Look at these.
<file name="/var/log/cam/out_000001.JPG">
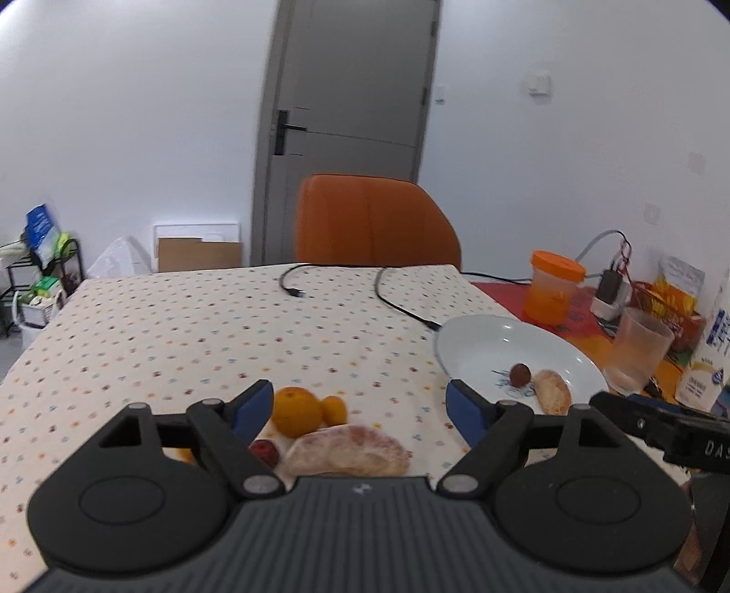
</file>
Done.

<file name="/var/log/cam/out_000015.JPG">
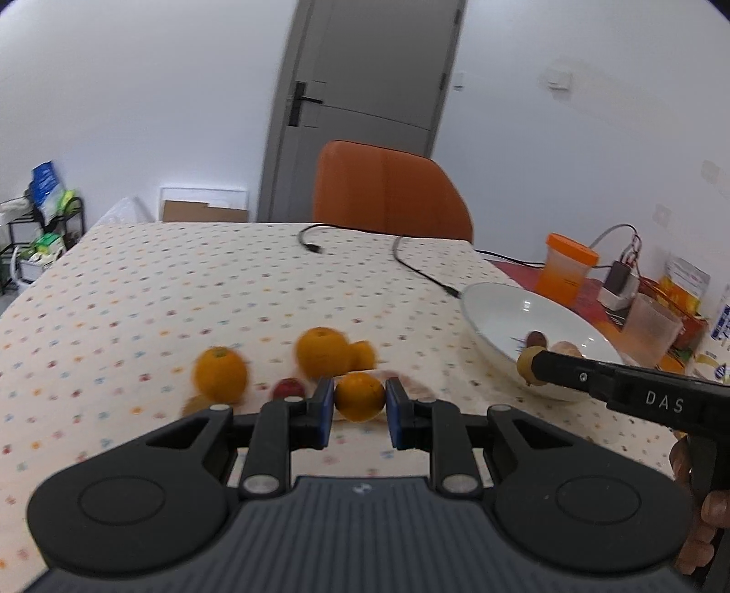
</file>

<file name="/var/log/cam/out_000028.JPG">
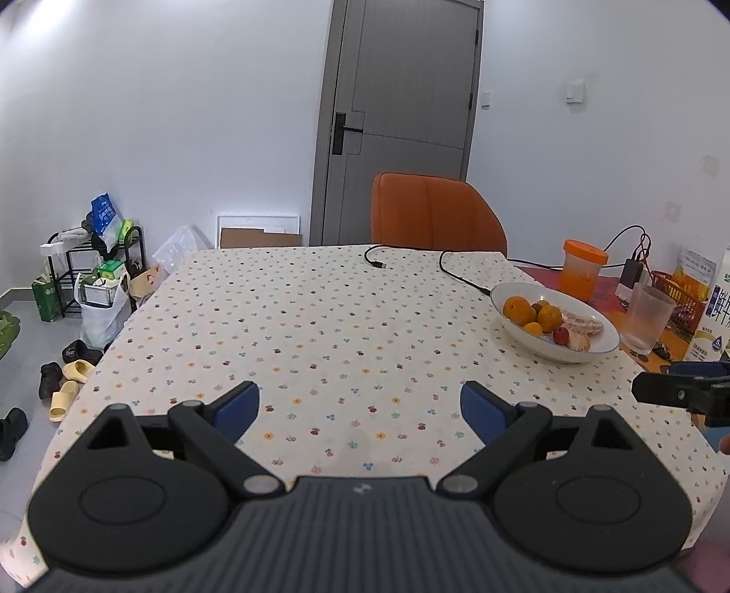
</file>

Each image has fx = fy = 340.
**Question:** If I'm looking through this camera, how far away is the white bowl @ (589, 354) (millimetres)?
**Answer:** 344 mm

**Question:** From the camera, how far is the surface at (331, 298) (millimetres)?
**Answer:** 487 mm

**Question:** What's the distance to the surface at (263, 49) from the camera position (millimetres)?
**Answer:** 1378 mm

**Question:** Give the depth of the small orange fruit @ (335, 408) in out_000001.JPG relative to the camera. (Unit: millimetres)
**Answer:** 267 mm

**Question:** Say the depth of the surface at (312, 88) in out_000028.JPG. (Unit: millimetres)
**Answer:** 1541 mm

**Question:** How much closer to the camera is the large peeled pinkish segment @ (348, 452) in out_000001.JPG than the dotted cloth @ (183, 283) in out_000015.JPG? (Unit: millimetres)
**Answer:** 100 mm

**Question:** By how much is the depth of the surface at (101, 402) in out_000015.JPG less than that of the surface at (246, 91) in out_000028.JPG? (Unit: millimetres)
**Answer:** 1298 mm

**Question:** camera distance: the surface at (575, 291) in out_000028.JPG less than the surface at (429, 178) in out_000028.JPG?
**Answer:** Yep

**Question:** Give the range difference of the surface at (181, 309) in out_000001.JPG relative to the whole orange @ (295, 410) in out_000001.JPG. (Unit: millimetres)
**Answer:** 165 mm

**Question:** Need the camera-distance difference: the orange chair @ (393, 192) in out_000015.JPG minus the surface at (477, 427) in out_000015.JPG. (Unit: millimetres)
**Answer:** 698 mm

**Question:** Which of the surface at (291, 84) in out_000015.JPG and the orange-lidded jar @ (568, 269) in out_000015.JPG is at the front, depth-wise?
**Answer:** The orange-lidded jar @ (568, 269) in out_000015.JPG

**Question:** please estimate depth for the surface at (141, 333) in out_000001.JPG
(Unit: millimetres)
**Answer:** 344 mm

